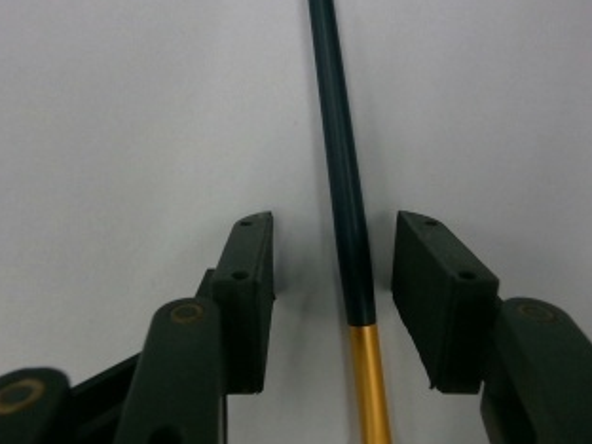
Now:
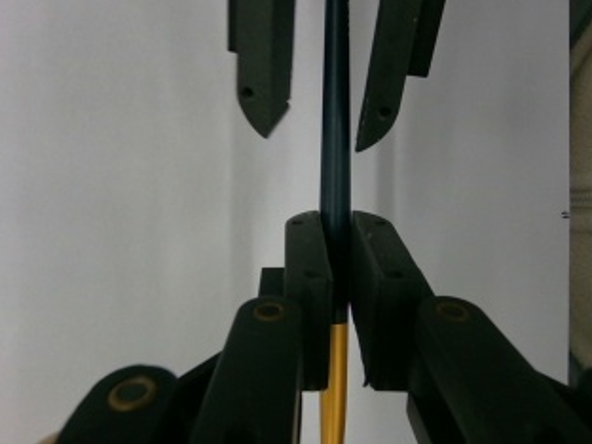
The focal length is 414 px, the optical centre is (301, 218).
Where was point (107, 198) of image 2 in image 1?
[89, 48]
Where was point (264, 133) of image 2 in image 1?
moved
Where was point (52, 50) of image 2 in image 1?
out of view
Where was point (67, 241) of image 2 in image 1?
[8, 102]
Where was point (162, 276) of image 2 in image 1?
[152, 196]
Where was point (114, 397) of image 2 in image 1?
on the gripper
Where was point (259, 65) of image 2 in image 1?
moved
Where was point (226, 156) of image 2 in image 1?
[301, 31]
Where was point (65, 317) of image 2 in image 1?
out of view
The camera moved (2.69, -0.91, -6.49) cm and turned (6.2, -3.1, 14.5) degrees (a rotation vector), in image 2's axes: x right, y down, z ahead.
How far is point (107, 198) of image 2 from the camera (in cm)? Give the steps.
In image 1: (89, 48)
Lens distortion: small
Without the rotation = (89, 48) rotated by (-6.2, 3.1, -14.5) degrees = (94, 153)
Disparity in y = 153 - 198 = -45 px
Pixels from centre = 153 - 218 = -65 px
Depth = (focal length · move down - pixels from centre · move ahead) / disparity = (414 · (-0.91) - (-65) · (-6.49)) / (-45) = (-376.74 - 421.85) / (-45) = -798.59 / (-45) = 17.7 cm
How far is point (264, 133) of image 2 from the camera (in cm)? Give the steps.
In image 1: it moved, so can't triangulate
Depth by eye ≈ 11.3 cm
